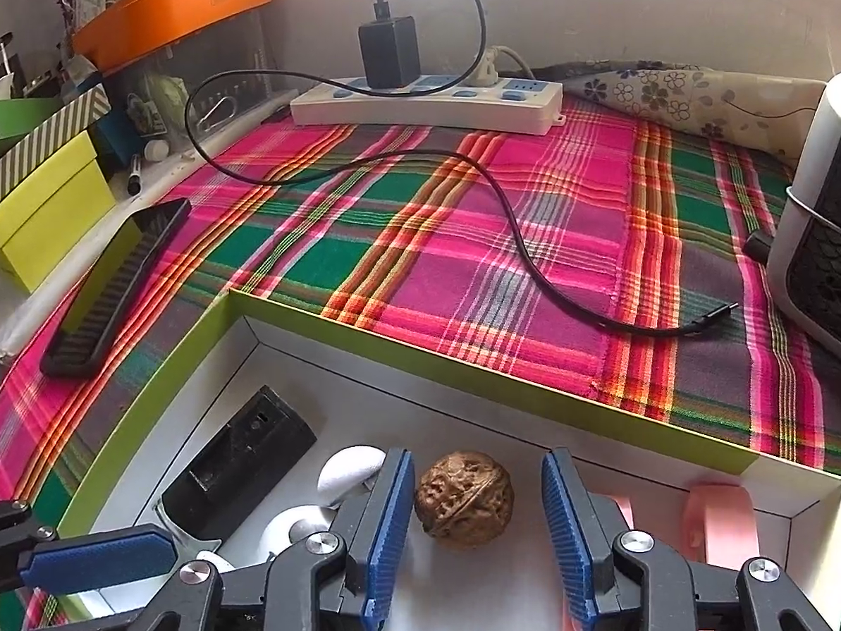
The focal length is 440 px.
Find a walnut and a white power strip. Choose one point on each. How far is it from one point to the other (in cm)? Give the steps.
Walnut: at (463, 500), depth ≈ 11.6 cm
White power strip: at (514, 105), depth ≈ 29.4 cm
Offset in the image plane ≈ 23.2 cm
Depth offset = 29.4 - 11.6 = 17.8 cm
Straight-line distance = √(offset in the image plane² + depth offset²) = √(23.2² + 17.8²) = 29.2 cm
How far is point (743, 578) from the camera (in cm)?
6.4
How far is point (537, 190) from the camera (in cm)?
25.1
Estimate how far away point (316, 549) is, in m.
0.08
